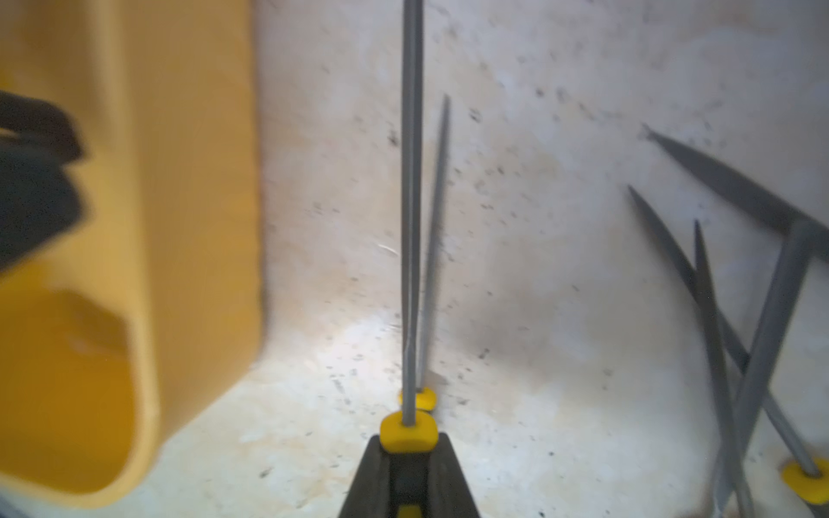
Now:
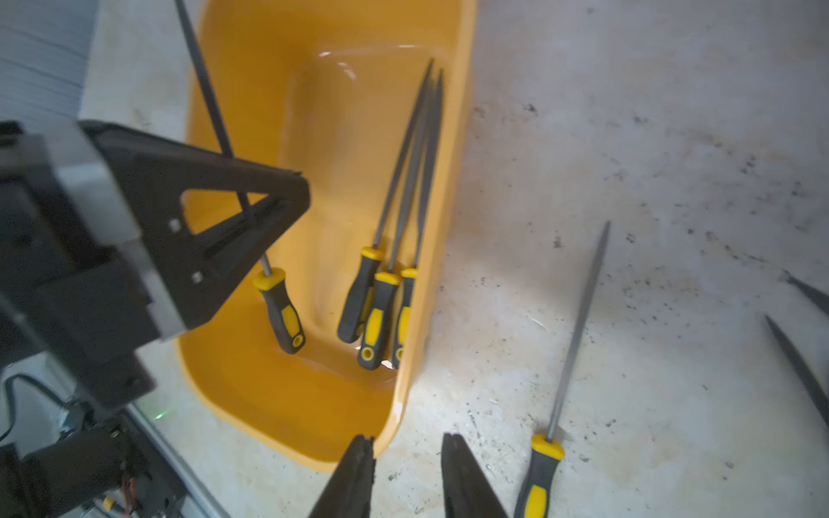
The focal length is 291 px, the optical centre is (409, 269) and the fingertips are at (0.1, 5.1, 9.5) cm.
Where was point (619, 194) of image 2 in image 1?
[454, 57]
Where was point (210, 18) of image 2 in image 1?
out of view
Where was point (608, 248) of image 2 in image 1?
[452, 135]
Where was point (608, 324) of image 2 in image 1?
[465, 234]
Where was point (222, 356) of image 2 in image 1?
out of view
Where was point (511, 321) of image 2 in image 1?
[359, 254]
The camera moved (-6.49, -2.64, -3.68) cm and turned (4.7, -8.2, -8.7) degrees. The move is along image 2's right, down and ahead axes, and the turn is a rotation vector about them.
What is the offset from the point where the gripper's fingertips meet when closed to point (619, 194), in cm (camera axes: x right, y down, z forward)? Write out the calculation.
Same point in image 1: (454, 57)
Lens distortion: small
Corrected for the turn = (454, 57) rotated by (-4.7, 8.2, 8.7) degrees = (524, 96)
Shift in y = 96 - 194 = -98 px
Pixels from centre = 96 - 269 = -173 px
Depth = (focal length × move down - pixels from centre × move ahead) / shift = (291 × (-2.64) - (-173) × (-3.68)) / (-98) = (-768.24 - 636.64) / (-98) = -1404.88 / (-98) = 14.3 cm
Right of the camera ≈ 10.4 cm
Down from the camera ≈ -3.4 cm
Offset = (right, down, depth) - fingertips = (10.4, -3.4, 14.3) - (0.1, 5.1, 9.5) = (10.3, -8.5, 4.8) cm
Between the fingers? no
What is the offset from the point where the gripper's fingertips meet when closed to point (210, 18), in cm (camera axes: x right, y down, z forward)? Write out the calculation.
Same point in image 1: out of view, so can't triangulate
Estimated depth ≈ 16.0 cm
Right of the camera ≈ -11.0 cm
Down from the camera ≈ -12.9 cm
Offset = (right, down, depth) - fingertips = (-11.0, -12.9, 16.0) - (0.1, 5.1, 9.5) = (-11.1, -18.0, 6.5) cm
Between the fingers? no
